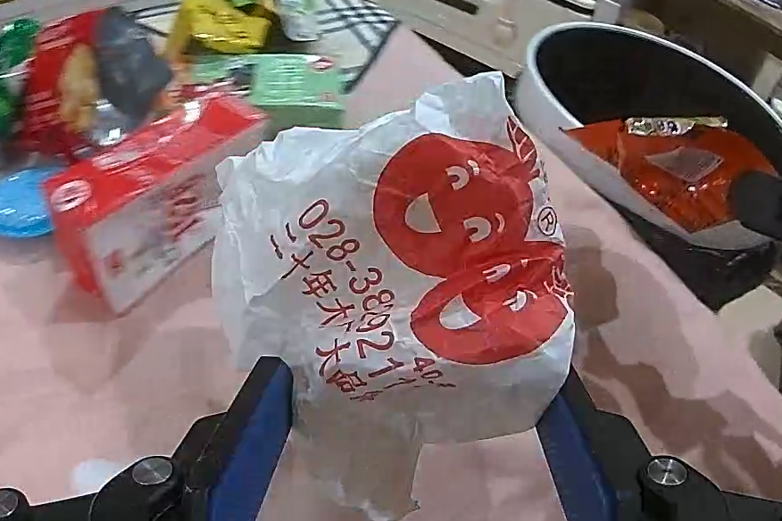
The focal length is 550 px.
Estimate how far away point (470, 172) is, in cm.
10.3
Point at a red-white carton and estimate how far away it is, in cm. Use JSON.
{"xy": [150, 213], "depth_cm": 17.1}
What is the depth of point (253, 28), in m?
0.271
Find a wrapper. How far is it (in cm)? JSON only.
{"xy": [677, 169], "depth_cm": 16.8}
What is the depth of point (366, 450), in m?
0.112
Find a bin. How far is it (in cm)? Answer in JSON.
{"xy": [547, 97], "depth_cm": 27.9}
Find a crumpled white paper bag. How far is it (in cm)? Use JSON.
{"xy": [400, 267], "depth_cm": 10.5}
